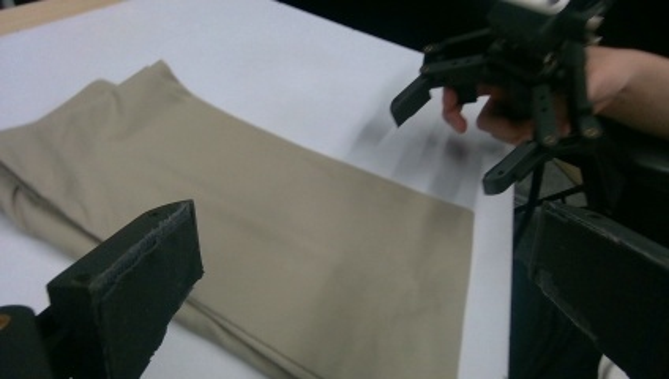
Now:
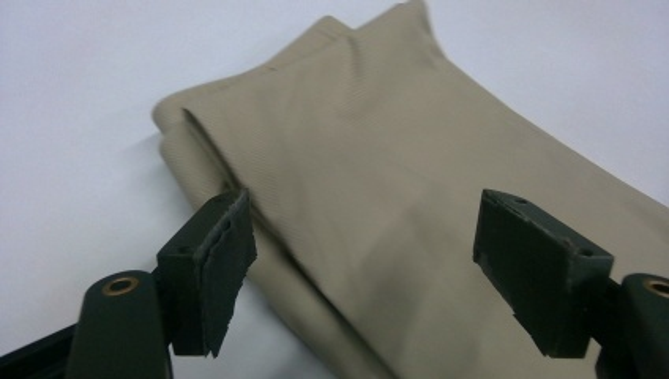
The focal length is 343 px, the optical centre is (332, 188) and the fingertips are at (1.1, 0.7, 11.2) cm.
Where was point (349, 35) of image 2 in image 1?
[112, 89]
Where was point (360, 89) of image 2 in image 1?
[124, 121]
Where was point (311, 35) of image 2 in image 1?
[84, 93]
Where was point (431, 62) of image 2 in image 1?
[180, 97]
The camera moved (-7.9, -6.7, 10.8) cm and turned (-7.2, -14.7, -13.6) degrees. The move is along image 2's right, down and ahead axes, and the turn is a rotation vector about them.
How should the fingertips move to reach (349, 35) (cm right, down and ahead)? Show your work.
In image 1: (112, 89)
Lens distortion: small
Corrected for the turn = (112, 89) rotated by (7.2, 14.7, 13.6) degrees = (244, 18)
Shift in x = 244 - 349 = -105 px
Pixels from centre = 244 - 332 = -88 px
Depth = (focal length * move right - pixels from centre * move ahead) / shift = (343 * (-7.9) - (-88) * 10.8) / (-105) = (-2709.7 - (-950.4)) / (-105) = -1759.3 / (-105) = 16.8 cm
Right of the camera = (x - centre x) * depth / focal length = (349 - 332) * 16.8 / 343 = 0.8 cm
Down from the camera = (y - centre y) * depth / focal length = (35 - 188) * 16.8 / 343 = -7.5 cm
From the fingertips = (right, down, depth) - fingertips = (0.8, -7.5, 16.8) - (1.1, 0.7, 11.2) = (-0.3, -8.2, 5.6) cm
Between the fingers? no
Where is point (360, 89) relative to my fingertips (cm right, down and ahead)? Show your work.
In image 1: (124, 121)
Lens distortion: small
Corrected for the turn = (124, 121) rotated by (7.2, 14.7, 13.6) degrees = (248, 50)
Shift in x = 248 - 360 = -112 px
Pixels from centre = 248 - 332 = -84 px
Depth = (focal length * move right - pixels from centre * move ahead) / shift = (343 * (-7.9) - (-84) * 10.8) / (-112) = (-2709.7 - (-907.2)) / (-112) = -1802.5 / (-112) = 16.1 cm
Right of the camera = (x - centre x) * depth / focal length = (360 - 332) * 16.1 / 343 = 1.3 cm
Down from the camera = (y - centre y) * depth / focal length = (89 - 188) * 16.1 / 343 = -4.6 cm
From the fingertips = (right, down, depth) - fingertips = (1.3, -4.6, 16.1) - (1.1, 0.7, 11.2) = (0.2, -5.3, 4.9) cm
Between the fingers? no
